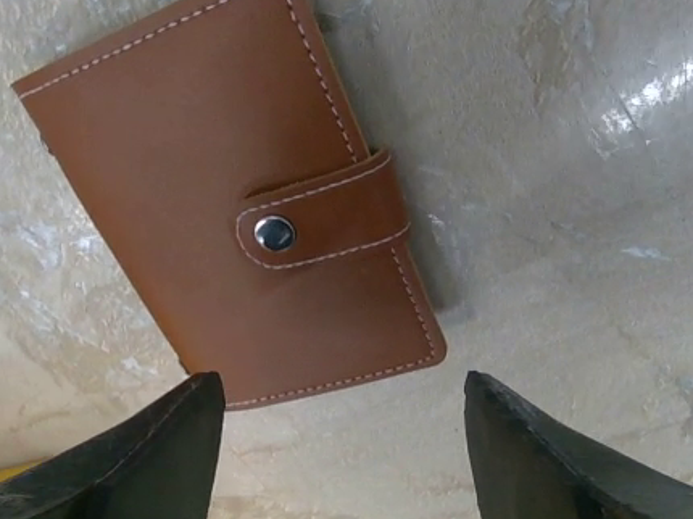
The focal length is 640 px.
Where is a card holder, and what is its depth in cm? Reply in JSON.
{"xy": [200, 131], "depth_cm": 14.2}
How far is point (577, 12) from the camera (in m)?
0.130
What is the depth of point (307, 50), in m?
0.130
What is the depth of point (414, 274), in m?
0.156
